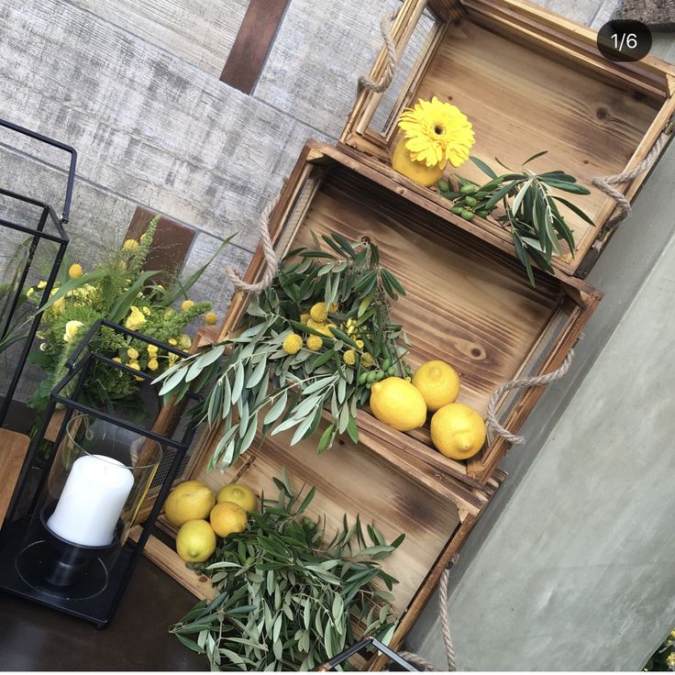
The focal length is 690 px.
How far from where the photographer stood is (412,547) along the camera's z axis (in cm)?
134

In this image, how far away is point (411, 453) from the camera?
120cm

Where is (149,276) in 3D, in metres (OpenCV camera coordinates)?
(-0.40, -0.13, 1.46)

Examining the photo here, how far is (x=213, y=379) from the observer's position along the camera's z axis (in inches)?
51.9

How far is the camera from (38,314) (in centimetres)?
125

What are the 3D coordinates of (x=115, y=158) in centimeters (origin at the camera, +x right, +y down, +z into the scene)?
(-52, -42, 159)

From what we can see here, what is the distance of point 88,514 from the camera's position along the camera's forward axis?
3.46ft

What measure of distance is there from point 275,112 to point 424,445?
85cm

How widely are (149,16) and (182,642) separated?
4.25ft

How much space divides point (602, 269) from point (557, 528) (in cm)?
51

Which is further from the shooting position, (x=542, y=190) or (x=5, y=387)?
(x=5, y=387)

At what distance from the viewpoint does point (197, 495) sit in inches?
56.2

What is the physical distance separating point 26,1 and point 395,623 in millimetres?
1483

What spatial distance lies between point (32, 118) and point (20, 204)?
0.66 feet

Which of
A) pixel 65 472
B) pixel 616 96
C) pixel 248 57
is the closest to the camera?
pixel 65 472

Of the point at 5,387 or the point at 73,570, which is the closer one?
the point at 73,570

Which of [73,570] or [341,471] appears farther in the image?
[341,471]

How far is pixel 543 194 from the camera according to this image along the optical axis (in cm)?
114

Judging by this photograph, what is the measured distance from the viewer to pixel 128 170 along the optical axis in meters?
1.60

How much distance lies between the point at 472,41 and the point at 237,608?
1.15 m

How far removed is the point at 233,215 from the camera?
5.38ft

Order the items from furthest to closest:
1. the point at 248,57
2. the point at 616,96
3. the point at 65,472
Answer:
the point at 248,57 → the point at 616,96 → the point at 65,472

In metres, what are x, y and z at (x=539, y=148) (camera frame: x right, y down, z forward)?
(0.39, -0.36, 1.32)
